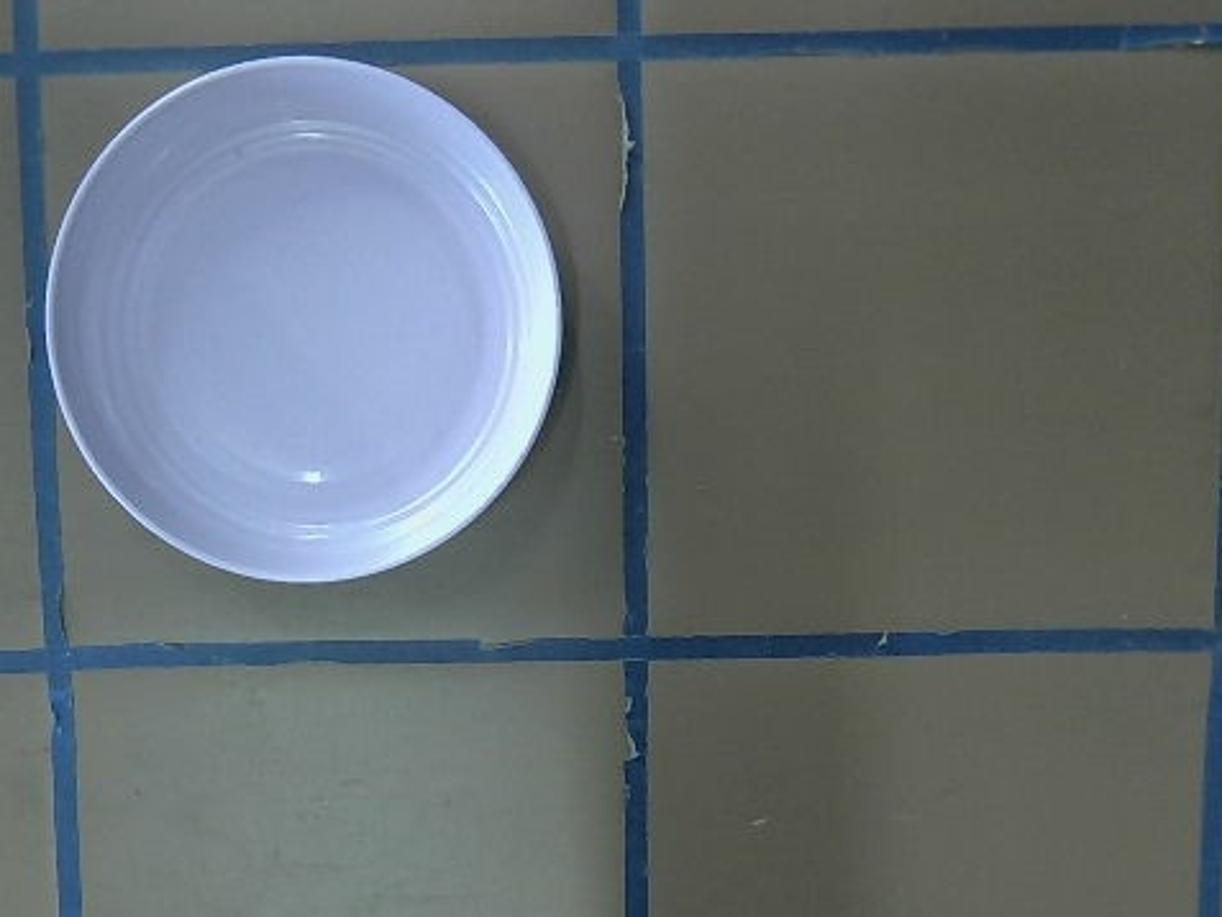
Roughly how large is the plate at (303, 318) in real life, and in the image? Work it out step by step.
True size ≈ 20.1 cm
Edge pixels: (303, 57), (303, 580)
Size in pixels = 580 - 57 = 523 px
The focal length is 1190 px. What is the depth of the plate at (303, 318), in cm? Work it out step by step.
Depth = focal length × true size / size in pixels = 1190 × 20.1 / 523 = 45.7 cm
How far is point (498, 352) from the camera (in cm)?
47.8
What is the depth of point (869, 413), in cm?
48.5
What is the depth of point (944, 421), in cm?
48.4
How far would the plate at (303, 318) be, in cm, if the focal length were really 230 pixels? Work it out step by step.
Depth = focal length × true size / size in pixels = 230 × 20.1 / 523 = 8.8 cm
